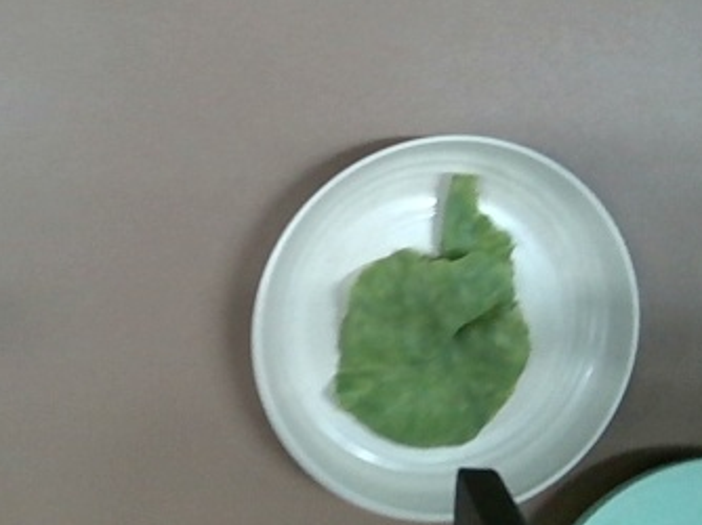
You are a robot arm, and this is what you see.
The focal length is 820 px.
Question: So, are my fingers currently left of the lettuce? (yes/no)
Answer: yes

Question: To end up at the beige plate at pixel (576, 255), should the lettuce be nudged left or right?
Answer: right

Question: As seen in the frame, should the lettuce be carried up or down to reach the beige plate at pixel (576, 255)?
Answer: up

